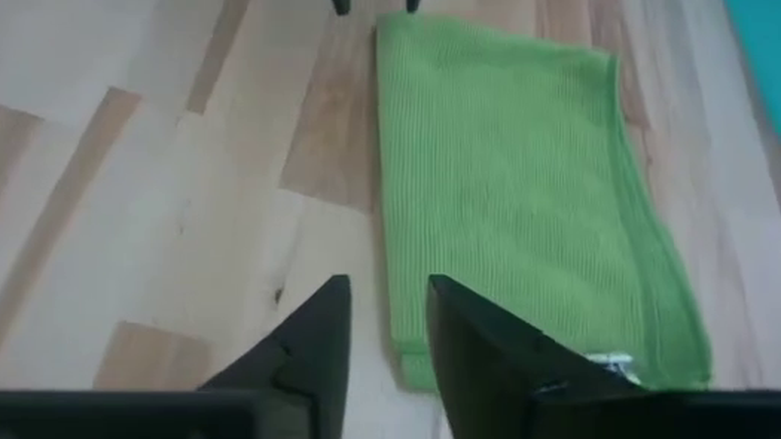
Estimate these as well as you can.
whats the distance to the green towel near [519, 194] from the gripper fingers
[inches] -> 6.7 inches
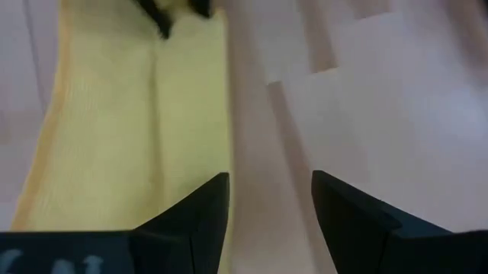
whats the distance to the towel near [137, 130] from the gripper fingers
[inches] -> 3.2 inches
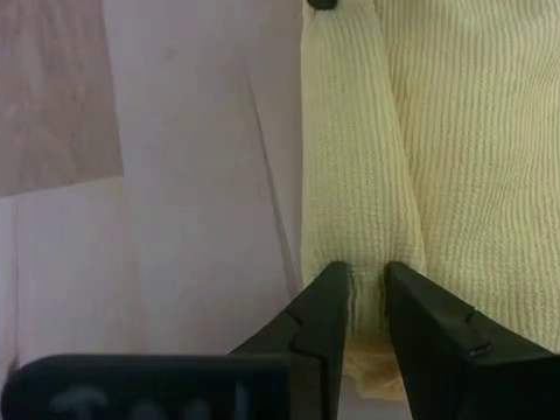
whats the distance to the narrow folded strip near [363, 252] from the gripper fingers
[inches] -> 0.4 inches
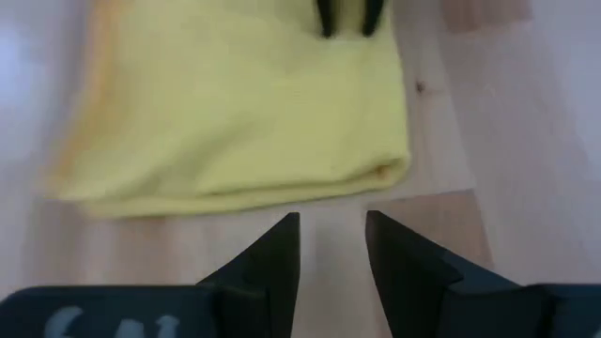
whats the distance to the towel near [244, 112] from the gripper fingers
[inches] -> 2.5 inches
